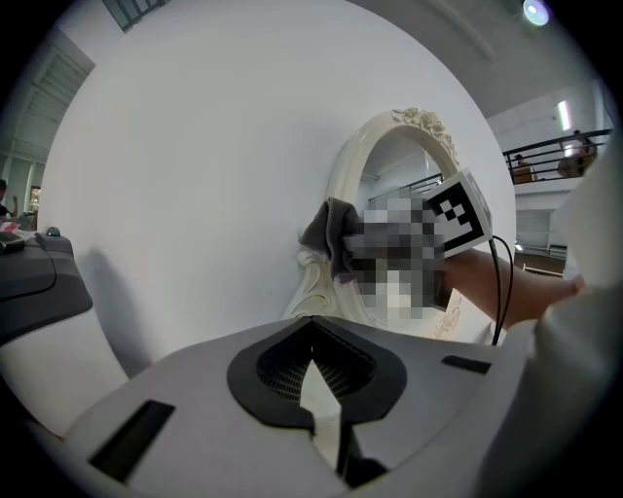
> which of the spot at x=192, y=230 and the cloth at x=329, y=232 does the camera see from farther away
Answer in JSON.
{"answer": "spot at x=192, y=230"}
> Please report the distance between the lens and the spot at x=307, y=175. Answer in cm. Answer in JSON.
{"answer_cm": 29.3}
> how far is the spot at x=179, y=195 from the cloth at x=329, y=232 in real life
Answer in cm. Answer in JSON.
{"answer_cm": 32.3}
